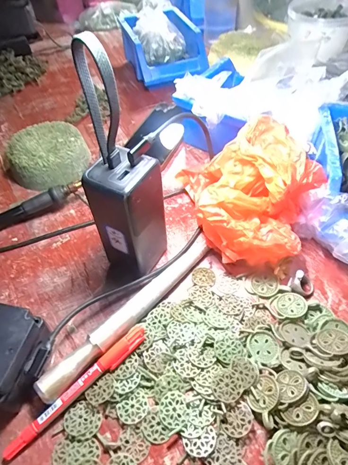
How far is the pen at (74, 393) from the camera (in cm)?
27.7
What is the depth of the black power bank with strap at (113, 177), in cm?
28.7
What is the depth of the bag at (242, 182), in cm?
36.5
